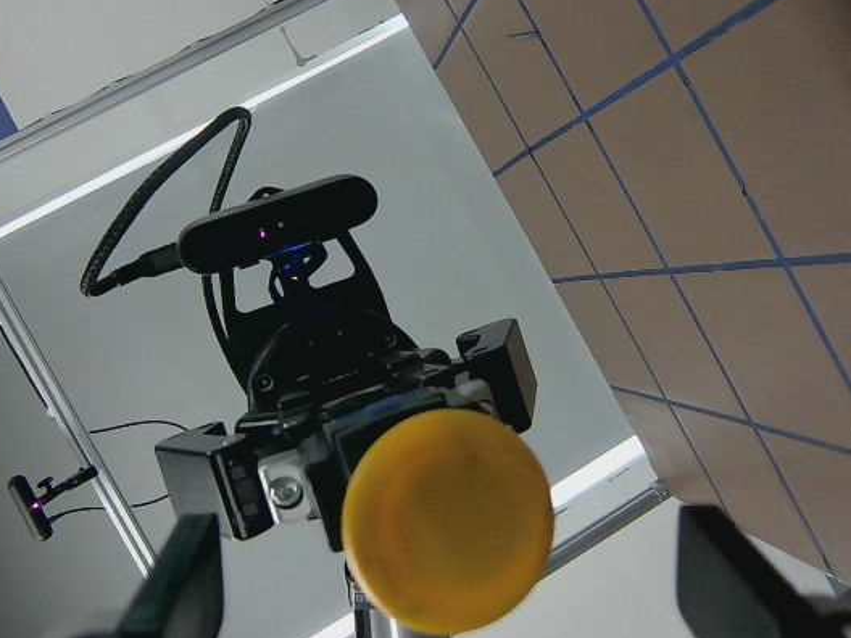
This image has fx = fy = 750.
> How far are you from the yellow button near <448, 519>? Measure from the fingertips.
0.3 cm
